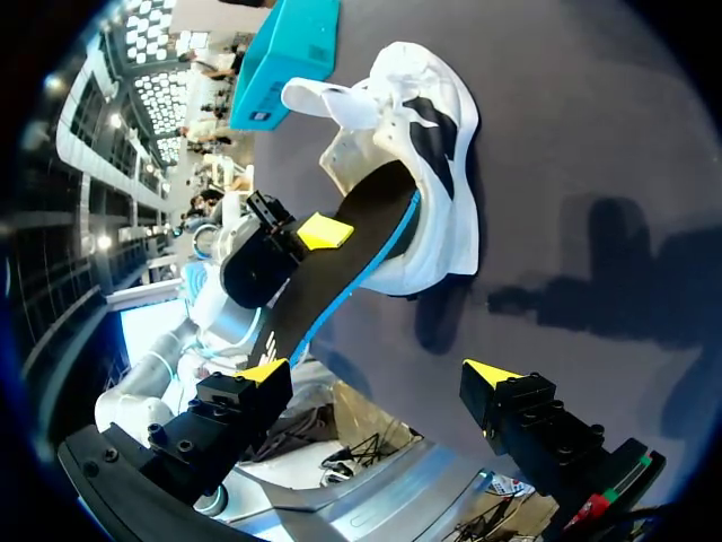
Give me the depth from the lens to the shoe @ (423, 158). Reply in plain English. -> From where the picture was taken, the shoe @ (423, 158) is about 157 mm away.
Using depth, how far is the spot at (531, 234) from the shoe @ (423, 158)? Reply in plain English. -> The spot at (531, 234) and the shoe @ (423, 158) are 115 mm apart.
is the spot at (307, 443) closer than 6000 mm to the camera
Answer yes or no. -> yes
